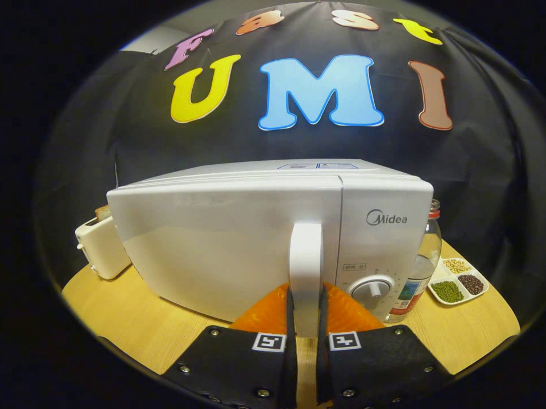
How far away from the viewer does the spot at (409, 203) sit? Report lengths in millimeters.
98 mm
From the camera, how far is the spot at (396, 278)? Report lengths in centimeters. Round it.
12 cm
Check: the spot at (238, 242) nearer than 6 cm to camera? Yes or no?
no
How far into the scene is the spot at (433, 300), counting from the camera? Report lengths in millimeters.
180 mm
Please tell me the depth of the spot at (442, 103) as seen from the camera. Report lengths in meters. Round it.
0.29 m
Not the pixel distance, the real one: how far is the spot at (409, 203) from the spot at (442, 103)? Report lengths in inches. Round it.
22 in
